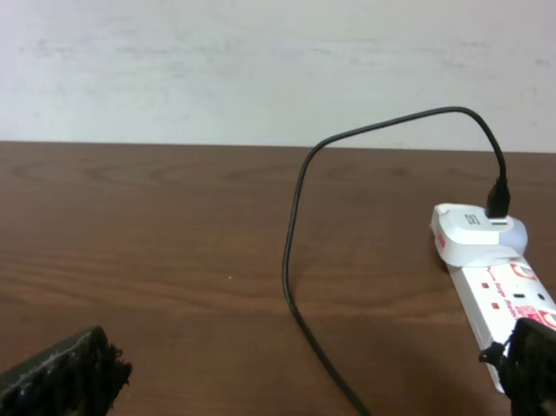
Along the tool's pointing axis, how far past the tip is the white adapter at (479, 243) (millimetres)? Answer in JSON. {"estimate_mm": 208}
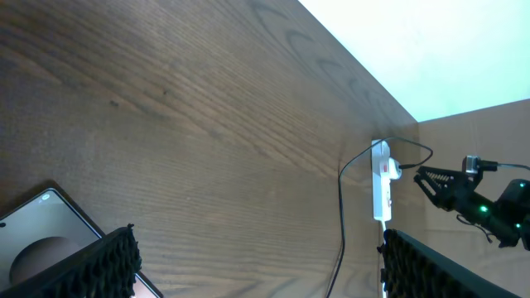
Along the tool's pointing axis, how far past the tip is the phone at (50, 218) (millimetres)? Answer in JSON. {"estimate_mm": 103}
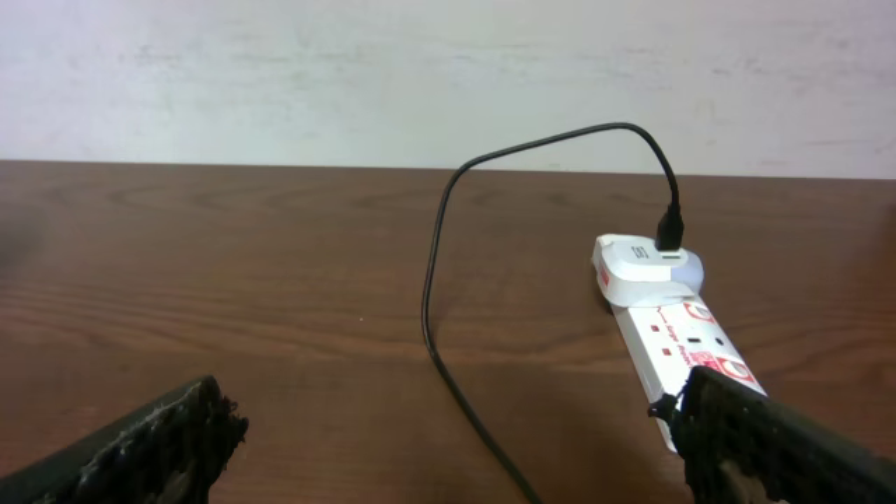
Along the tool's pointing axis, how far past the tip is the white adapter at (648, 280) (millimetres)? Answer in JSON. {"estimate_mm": 208}
